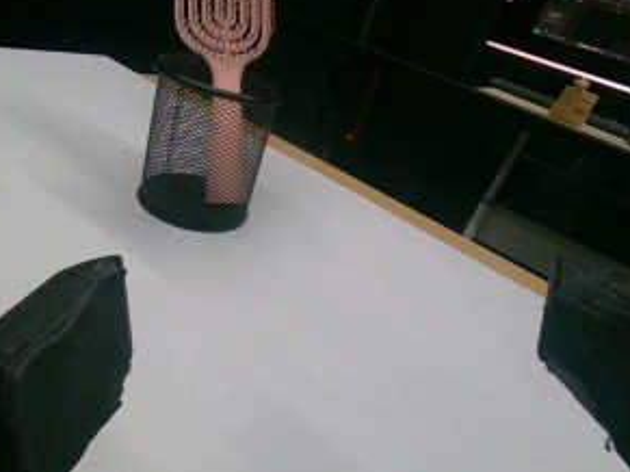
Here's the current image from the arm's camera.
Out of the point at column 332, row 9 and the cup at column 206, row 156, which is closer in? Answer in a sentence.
Of the point at column 332, row 9 and the cup at column 206, row 156, the shallower in depth is the cup at column 206, row 156.
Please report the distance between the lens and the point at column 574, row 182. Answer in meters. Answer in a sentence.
Measured from the camera, the point at column 574, row 182 is 1.571 m away.
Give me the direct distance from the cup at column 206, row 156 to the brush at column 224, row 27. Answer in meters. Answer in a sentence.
The actual distance between the cup at column 206, row 156 and the brush at column 224, row 27 is close to 0.106 m.
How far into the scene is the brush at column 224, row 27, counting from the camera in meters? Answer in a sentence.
The estimated depth of the brush at column 224, row 27 from the camera is 0.338 m.
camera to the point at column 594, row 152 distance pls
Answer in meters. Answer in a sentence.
The point at column 594, row 152 appears at a camera distance of 1.024 m.
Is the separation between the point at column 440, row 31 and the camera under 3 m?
Yes
